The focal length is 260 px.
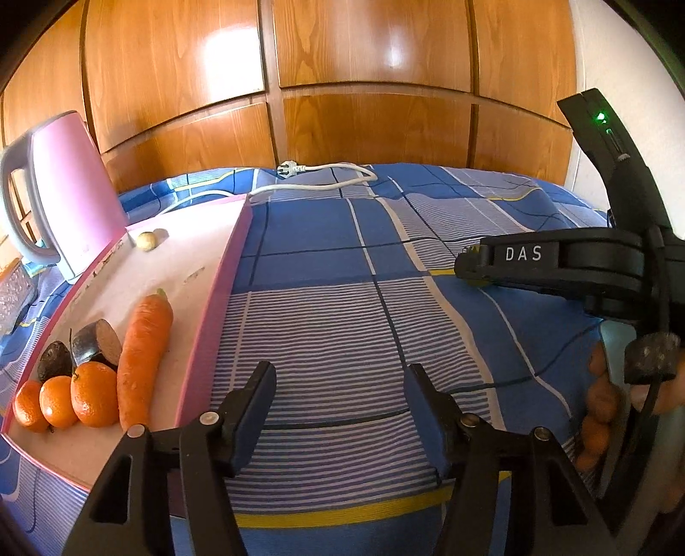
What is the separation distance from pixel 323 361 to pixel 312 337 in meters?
0.019

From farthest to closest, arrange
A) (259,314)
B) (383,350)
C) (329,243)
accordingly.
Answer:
(329,243) → (259,314) → (383,350)

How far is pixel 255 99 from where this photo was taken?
33.0 cm

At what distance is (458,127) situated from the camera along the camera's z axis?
0.401 meters

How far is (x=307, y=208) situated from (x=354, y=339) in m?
0.189

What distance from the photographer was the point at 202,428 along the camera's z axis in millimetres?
65

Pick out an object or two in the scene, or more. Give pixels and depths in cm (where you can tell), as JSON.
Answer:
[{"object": "long orange carrot", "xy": [143, 354], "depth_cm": 11.2}, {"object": "pink electric kettle", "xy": [72, 193]}, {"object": "white power cord", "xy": [321, 187]}, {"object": "shallow pink tray", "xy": [222, 273], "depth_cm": 16.4}]

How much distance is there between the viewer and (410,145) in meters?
0.422

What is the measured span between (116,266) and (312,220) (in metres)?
0.245

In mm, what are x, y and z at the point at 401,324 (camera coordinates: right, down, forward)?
(37, 16, 158)

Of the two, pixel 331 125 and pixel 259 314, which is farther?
pixel 331 125

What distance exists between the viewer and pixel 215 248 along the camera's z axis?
232 millimetres

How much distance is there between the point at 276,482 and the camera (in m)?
0.088

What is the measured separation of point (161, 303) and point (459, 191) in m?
0.379

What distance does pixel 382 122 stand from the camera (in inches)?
15.27

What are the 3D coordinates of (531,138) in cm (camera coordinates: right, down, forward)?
(45.0, -37.4, 41.0)

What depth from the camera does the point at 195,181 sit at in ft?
1.246

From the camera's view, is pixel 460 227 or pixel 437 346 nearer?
pixel 437 346
